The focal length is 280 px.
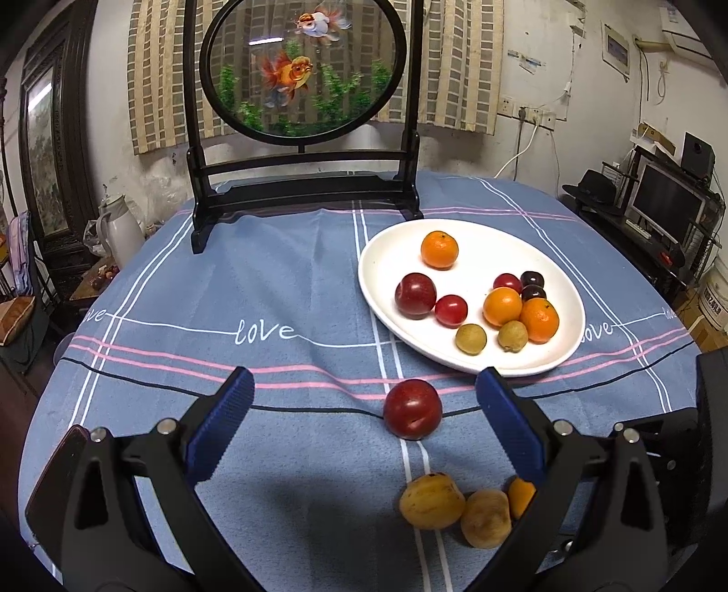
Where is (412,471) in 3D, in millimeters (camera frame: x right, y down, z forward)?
(32, 121, 155)

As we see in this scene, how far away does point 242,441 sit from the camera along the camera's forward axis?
0.166 m

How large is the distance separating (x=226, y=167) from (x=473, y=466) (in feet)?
1.561

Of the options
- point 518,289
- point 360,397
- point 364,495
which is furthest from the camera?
point 518,289

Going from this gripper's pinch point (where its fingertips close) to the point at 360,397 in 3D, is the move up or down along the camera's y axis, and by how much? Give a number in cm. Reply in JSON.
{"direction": "down", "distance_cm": 4.8}

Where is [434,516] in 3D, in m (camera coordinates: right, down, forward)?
(0.039, 0.125, 0.112)

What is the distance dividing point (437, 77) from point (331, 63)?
2.183 ft

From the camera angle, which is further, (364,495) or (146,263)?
(146,263)

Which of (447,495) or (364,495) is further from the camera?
(364,495)

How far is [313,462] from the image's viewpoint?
0.161 metres

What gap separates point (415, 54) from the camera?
0.305 meters

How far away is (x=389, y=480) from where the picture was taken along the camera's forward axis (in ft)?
0.497

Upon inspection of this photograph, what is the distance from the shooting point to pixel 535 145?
974 mm

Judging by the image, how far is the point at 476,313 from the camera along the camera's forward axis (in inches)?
10.71

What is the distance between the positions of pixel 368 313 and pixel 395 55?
14.45 inches

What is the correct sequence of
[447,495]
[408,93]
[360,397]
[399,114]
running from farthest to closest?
[399,114]
[408,93]
[360,397]
[447,495]

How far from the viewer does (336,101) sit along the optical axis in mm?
341

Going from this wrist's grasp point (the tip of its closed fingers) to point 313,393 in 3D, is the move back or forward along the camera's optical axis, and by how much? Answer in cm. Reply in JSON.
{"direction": "forward", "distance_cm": 6.6}

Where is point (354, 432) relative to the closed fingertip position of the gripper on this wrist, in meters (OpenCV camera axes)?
(-0.007, 0.065, 0.045)

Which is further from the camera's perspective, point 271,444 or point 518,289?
point 518,289

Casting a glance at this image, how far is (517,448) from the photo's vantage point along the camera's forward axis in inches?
2.79

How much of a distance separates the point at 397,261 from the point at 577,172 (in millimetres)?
1399

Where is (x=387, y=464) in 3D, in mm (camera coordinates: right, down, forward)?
(15, 116, 159)

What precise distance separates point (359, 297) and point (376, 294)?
23 mm

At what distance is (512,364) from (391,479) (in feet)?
0.473

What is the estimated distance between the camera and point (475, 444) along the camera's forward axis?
0.563ft

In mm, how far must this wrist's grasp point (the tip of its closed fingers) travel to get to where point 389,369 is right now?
102
